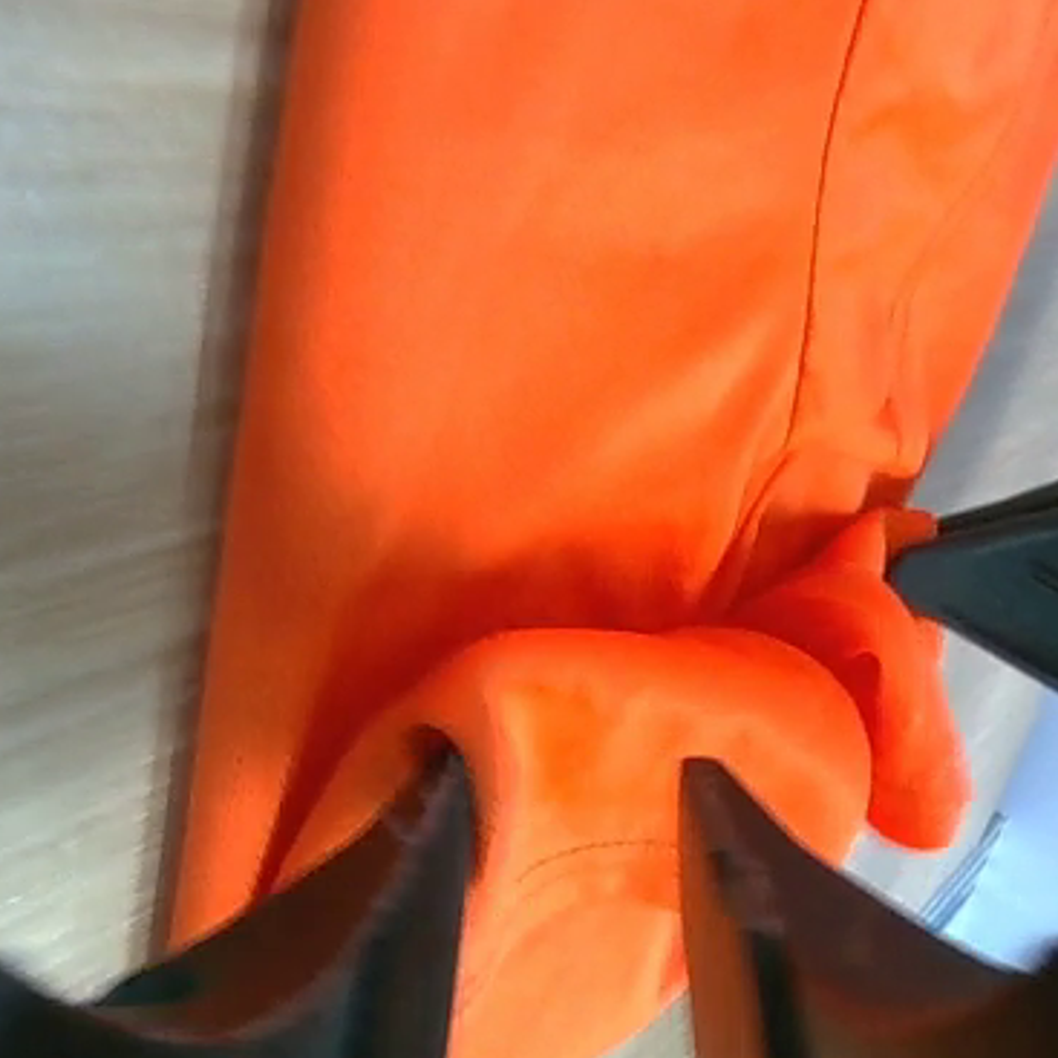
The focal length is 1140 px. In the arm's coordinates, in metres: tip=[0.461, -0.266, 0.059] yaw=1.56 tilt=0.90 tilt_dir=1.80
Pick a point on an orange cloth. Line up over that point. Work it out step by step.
Orange cloth: at (650, 211)
Going straight down, the gripper lands at: (475, 699)
Offset right in the picture ≈ 0.052 m
Offset up in the picture ≈ 0.052 m
Picture right, in the arm's axes = (cos(yaw), sin(yaw)) = (cos(1.56), sin(1.56)) = (0.011, 1.000)
Picture up, in the arm's axes = (-sin(yaw), cos(yaw)) = (-1.000, 0.011)
Move = offset right * picture right + offset up * picture up = 0.052 * (0.011, 1.000) + 0.052 * (-1.000, 0.011) = (-0.051, 0.053) m
Target = tip + move = (0.461, -0.266) + (-0.051, 0.053) = (0.410, -0.213) m
Distance to move = sqrt((-0.051)^2 + 0.053^2) = 0.074 m
Lined up before moving (within 0.02 m)? 0.074 >= 0.02, so no
